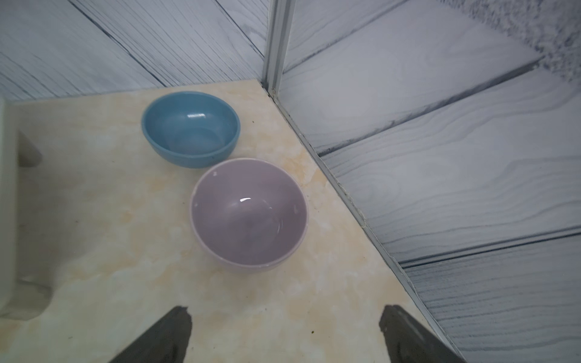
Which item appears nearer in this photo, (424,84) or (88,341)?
(88,341)

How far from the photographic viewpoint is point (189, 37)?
33.4 centimetres

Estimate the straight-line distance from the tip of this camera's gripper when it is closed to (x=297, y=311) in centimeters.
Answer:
13.8

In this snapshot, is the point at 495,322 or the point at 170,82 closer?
the point at 495,322

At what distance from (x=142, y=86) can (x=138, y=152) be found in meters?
0.153

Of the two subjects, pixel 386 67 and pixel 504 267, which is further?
pixel 386 67

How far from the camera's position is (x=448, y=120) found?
0.223 m

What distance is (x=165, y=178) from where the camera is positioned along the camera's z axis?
0.257 meters

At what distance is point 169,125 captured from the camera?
27.4 cm

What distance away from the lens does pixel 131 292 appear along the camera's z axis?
0.622 feet

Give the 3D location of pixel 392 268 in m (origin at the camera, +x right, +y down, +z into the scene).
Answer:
(0.143, 0.097, 0.277)

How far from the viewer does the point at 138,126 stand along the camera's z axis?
291 millimetres

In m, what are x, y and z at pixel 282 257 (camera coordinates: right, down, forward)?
(-0.004, 0.054, 0.178)

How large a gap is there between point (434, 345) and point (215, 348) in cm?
18.3

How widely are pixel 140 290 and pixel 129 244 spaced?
4.7cm

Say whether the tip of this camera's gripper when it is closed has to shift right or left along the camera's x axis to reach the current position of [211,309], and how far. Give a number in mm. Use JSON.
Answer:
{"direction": "left", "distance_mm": 74}

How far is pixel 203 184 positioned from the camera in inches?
7.73

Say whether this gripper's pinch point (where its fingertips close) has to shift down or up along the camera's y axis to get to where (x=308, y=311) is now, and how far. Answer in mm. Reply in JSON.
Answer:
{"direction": "down", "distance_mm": 68}

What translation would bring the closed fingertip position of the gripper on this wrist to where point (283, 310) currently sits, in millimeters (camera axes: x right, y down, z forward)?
(-4, 64, 118)

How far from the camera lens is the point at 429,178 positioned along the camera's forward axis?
0.828 feet

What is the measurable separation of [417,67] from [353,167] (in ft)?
0.494

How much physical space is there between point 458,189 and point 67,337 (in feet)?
1.297

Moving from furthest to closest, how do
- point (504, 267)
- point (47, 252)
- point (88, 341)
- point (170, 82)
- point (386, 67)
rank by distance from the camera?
point (170, 82) → point (386, 67) → point (504, 267) → point (47, 252) → point (88, 341)

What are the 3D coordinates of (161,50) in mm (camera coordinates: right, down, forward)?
(-202, -213, 328)

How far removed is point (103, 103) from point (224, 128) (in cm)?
18.5

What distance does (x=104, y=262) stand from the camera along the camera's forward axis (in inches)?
7.73

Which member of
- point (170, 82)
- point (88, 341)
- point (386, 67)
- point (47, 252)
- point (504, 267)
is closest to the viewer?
point (88, 341)
